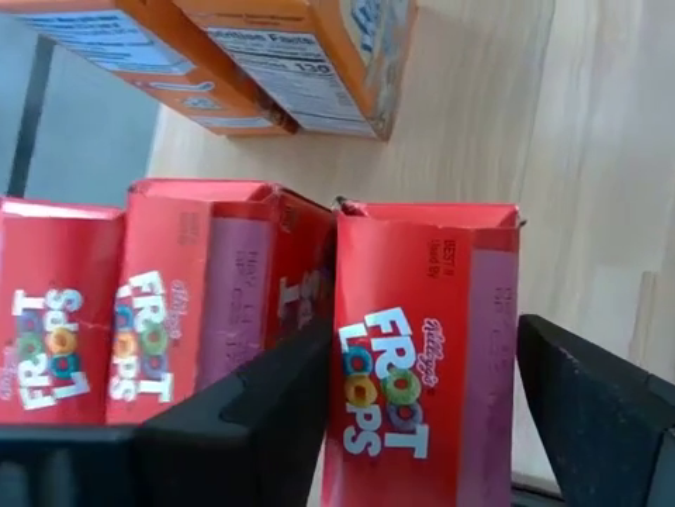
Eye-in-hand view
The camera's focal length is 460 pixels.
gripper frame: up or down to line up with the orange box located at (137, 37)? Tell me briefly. The gripper should go up.
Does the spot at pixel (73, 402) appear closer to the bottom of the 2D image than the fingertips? Yes.
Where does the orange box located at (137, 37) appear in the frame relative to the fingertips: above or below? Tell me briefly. In the frame, the orange box located at (137, 37) is above the fingertips.
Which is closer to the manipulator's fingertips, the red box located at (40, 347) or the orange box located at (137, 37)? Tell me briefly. Pretty sure it's the red box.
